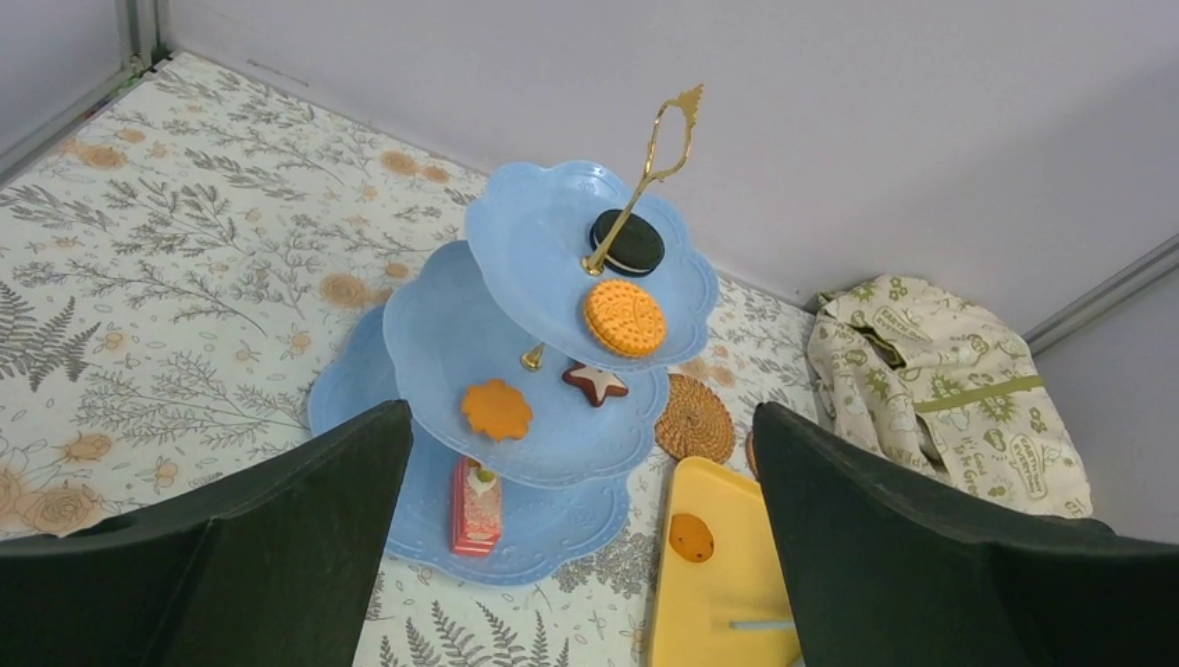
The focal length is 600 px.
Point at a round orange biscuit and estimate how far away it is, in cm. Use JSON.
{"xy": [624, 316], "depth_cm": 32.1}
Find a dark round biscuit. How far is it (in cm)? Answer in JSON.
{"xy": [636, 250], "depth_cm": 35.7}
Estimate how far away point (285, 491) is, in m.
0.089
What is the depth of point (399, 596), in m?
0.385
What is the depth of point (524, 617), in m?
0.412
